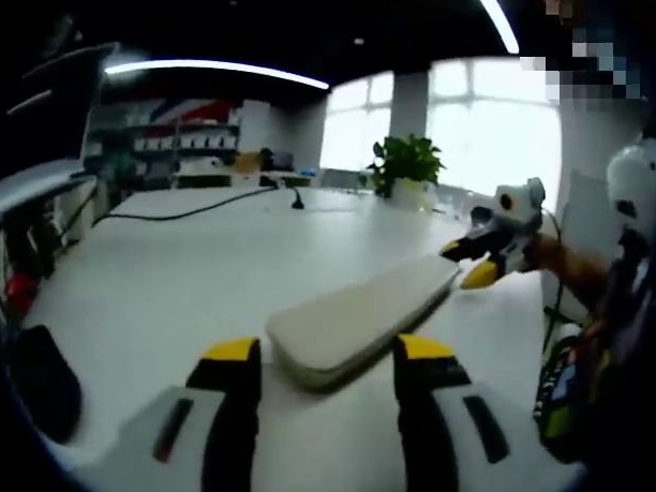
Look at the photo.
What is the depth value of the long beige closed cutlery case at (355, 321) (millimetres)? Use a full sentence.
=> In this image, the depth of the long beige closed cutlery case at (355, 321) is roughly 136 mm.
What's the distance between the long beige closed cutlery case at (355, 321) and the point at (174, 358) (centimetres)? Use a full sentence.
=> The direct distance between the long beige closed cutlery case at (355, 321) and the point at (174, 358) works out to 12.0 cm.
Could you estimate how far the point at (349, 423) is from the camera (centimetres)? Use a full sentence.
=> From the lens, the point at (349, 423) is about 8.6 cm away.
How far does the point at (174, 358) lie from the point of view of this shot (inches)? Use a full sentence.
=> From where the picture was taken, the point at (174, 358) is about 4.0 in away.
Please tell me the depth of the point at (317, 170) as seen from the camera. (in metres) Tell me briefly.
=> The point at (317, 170) is at a depth of 4.382 m.
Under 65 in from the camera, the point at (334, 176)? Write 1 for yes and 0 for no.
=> 0
